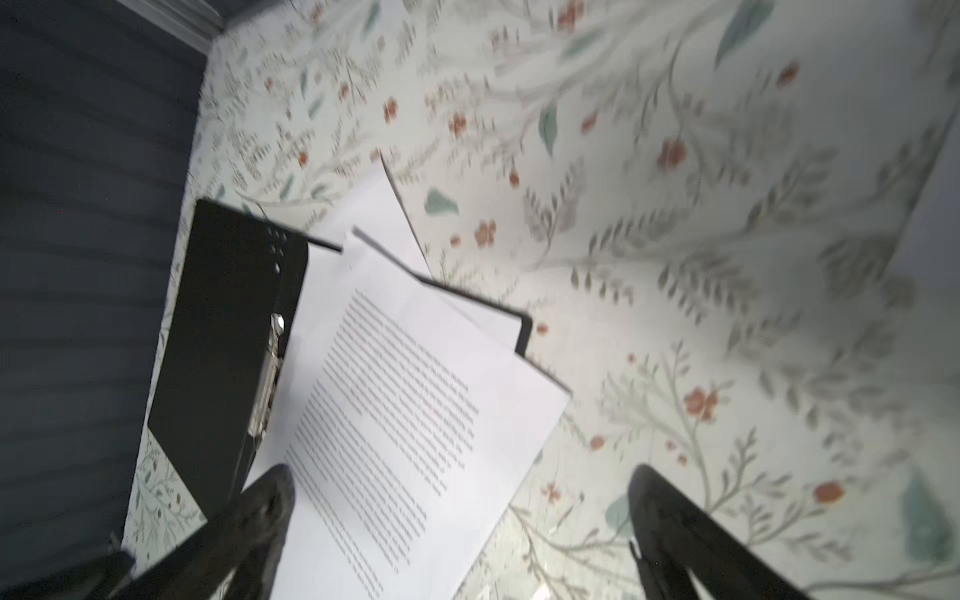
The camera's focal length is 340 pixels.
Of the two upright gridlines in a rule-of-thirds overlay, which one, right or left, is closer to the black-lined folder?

Left

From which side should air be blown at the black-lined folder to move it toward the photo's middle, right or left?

Left

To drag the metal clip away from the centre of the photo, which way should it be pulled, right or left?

Left

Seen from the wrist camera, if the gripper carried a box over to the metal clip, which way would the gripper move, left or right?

Left

